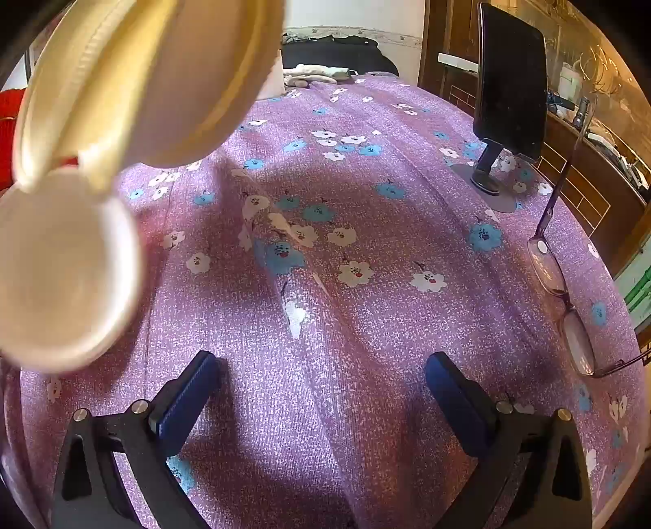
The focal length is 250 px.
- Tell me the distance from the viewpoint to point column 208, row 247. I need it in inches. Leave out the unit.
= 6.1
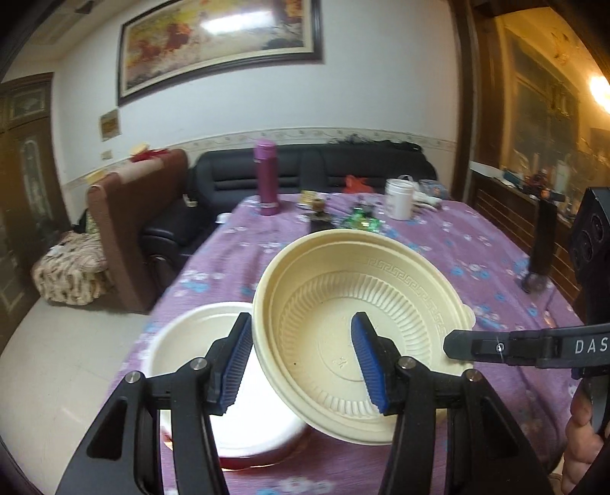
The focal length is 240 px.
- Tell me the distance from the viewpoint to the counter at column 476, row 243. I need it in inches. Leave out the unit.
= 20.0
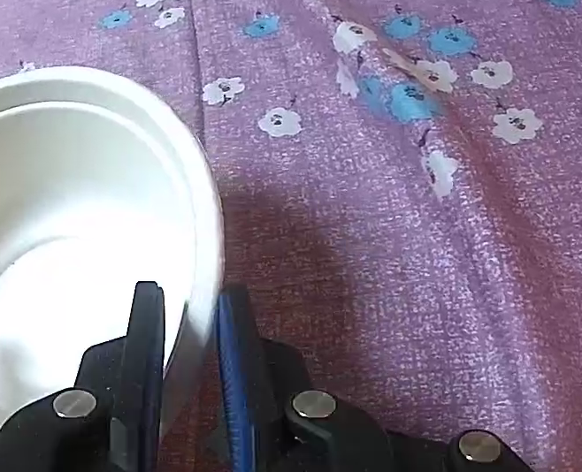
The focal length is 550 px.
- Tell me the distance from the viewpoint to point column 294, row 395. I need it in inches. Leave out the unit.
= 3.5
